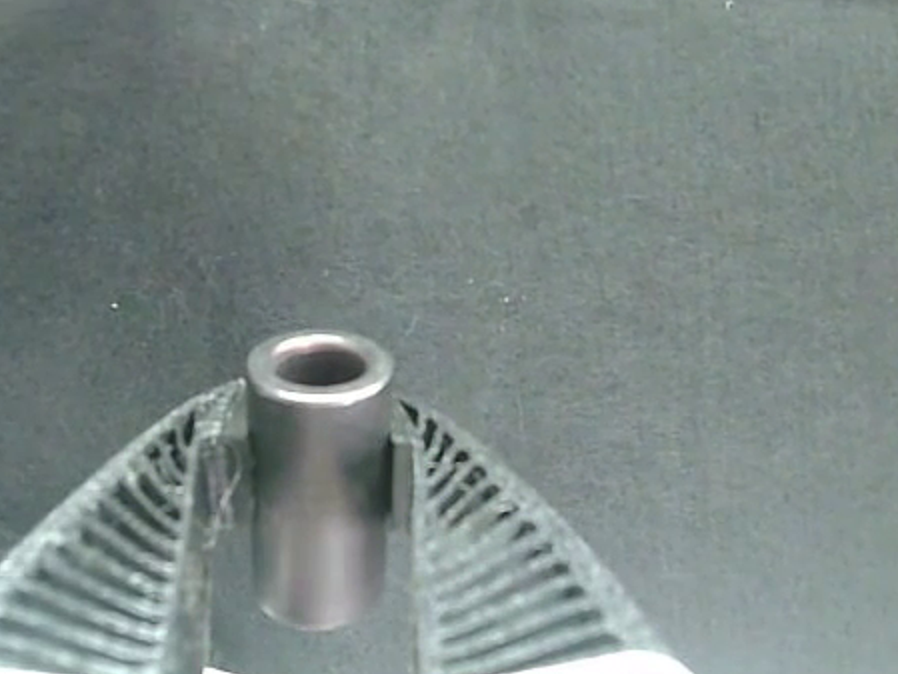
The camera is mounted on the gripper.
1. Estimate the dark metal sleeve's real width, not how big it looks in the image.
1.9 cm.
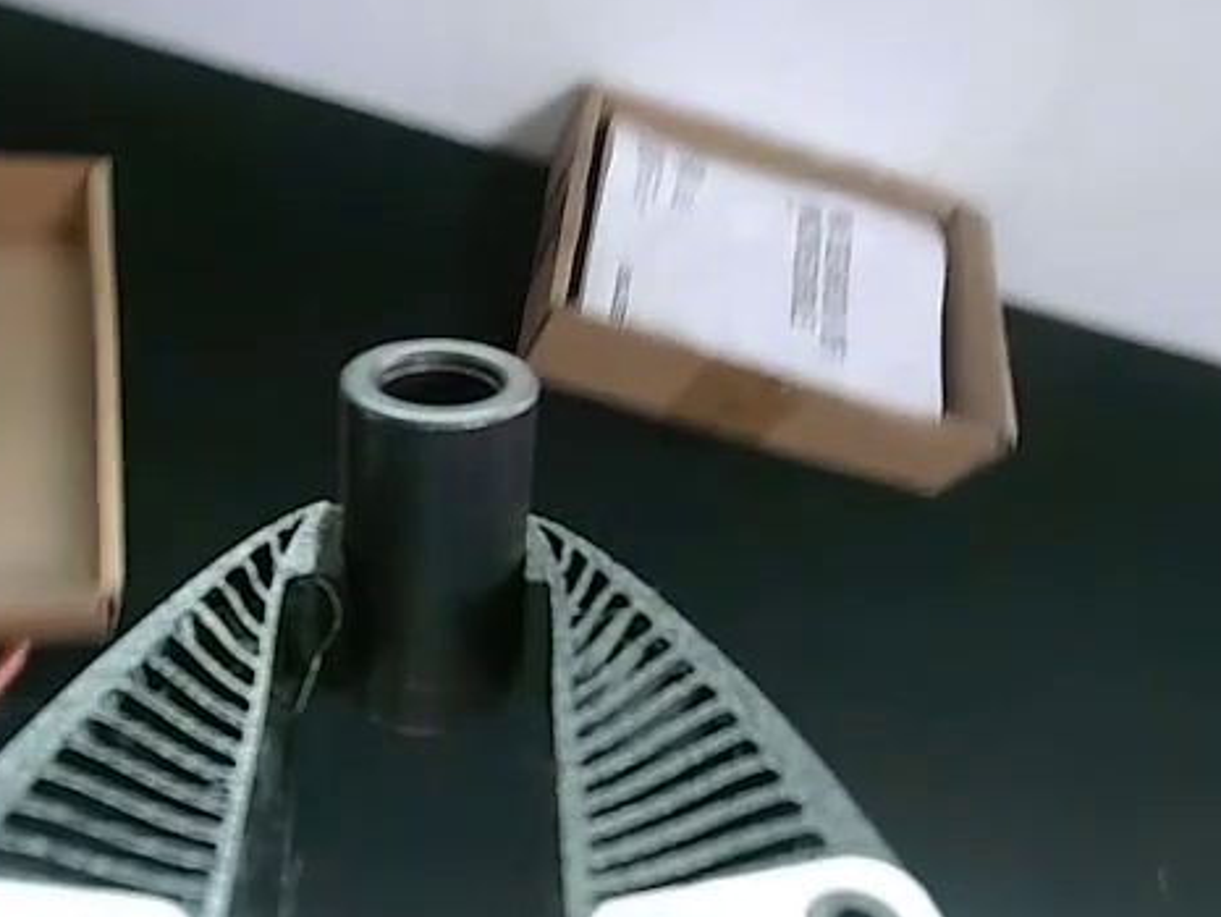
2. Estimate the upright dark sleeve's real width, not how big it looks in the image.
1.9 cm.
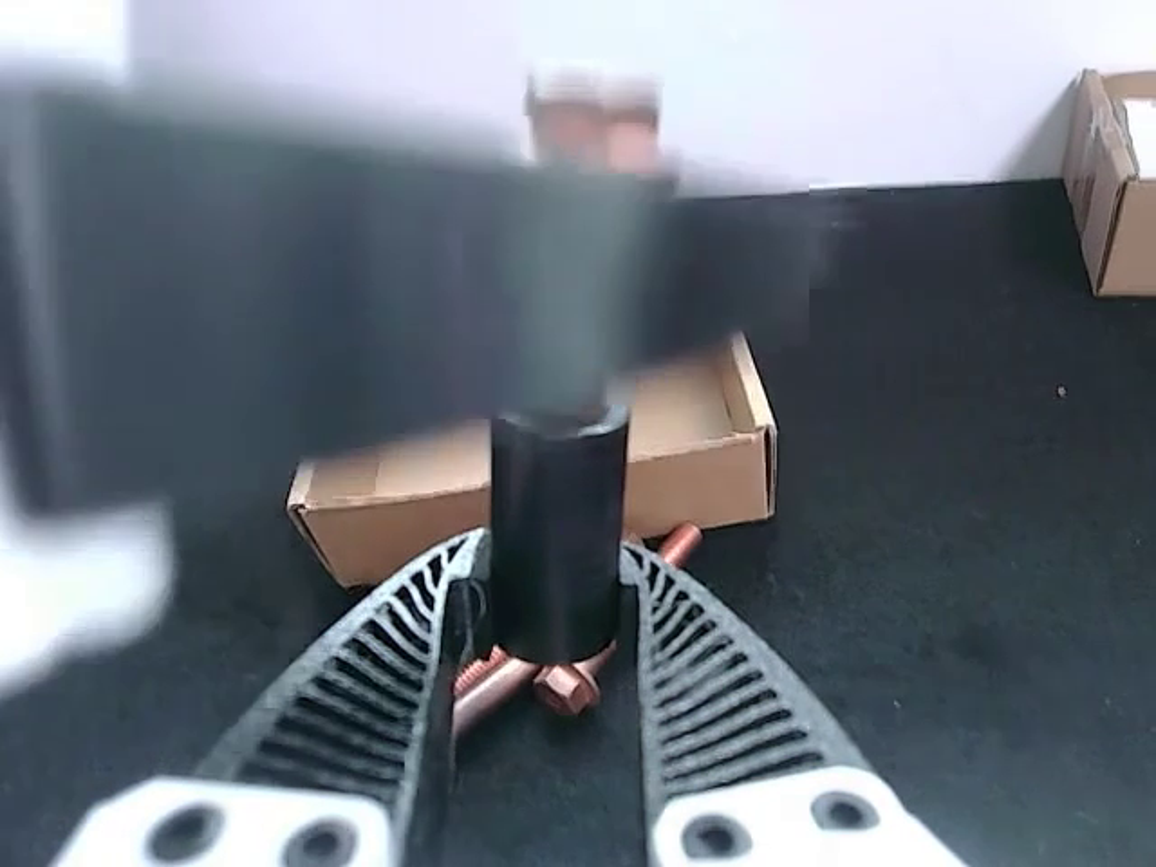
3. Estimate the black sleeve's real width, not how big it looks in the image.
1.9 cm.
